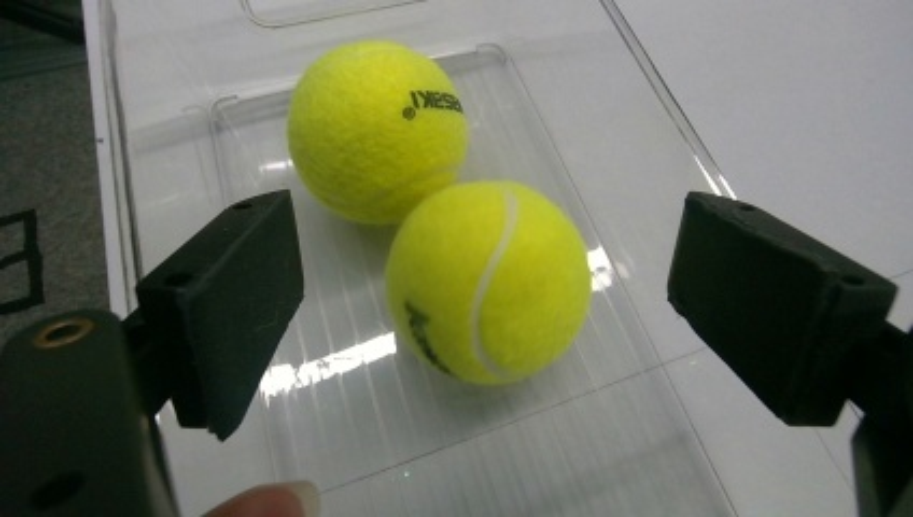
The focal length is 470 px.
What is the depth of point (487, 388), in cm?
17.8
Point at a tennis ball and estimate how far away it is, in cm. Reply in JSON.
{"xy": [485, 263], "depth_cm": 12.9}
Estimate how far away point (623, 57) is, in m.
0.252
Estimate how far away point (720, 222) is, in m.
0.084
